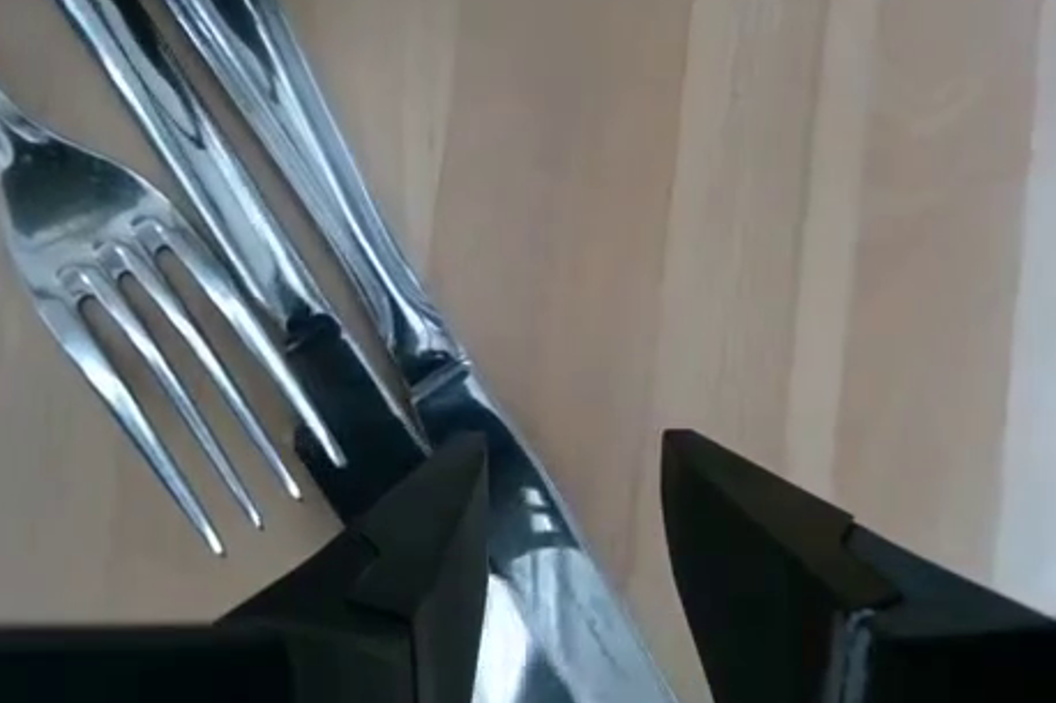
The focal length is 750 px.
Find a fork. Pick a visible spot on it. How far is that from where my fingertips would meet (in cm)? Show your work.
Where the fingertips would meet: pixel (577, 466), depth ≈ 10.9 cm
Fork: pixel (88, 220), depth ≈ 12.2 cm
Forward = object depth - fingertip depth = 12.2 - 10.9 = 1.3 cm
Right of the fingertips ≈ -7.9 cm
Down from the fingertips ≈ -3.8 cm
Total distance = √(forward² + right² + down²) = √(1.3² + (-7.9)² + (-3.8)²) = 8.9 cm
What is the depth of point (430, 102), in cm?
14.0
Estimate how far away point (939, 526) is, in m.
0.170
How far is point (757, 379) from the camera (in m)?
0.158
